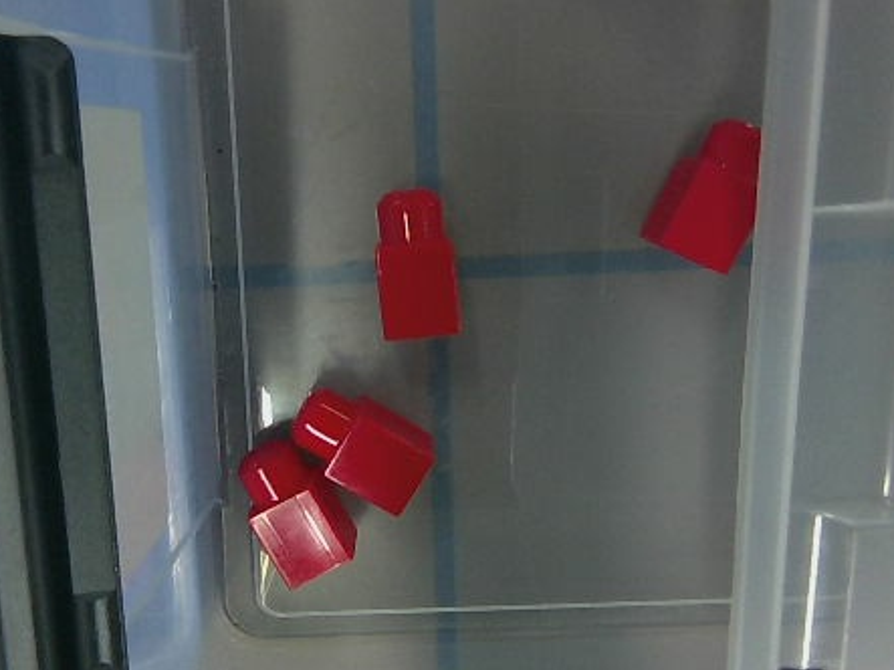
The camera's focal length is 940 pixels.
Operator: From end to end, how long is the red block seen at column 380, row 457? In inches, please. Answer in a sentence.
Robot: The estimated length of the red block seen at column 380, row 457 is 2.3 inches.
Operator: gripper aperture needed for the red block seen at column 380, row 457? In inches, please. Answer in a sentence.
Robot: Width-wise, the red block seen at column 380, row 457 comes in at 1.5 inches.
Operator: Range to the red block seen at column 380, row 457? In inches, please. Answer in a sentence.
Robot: Relative to the camera, the red block seen at column 380, row 457 sits at a depth of 15.1 inches.
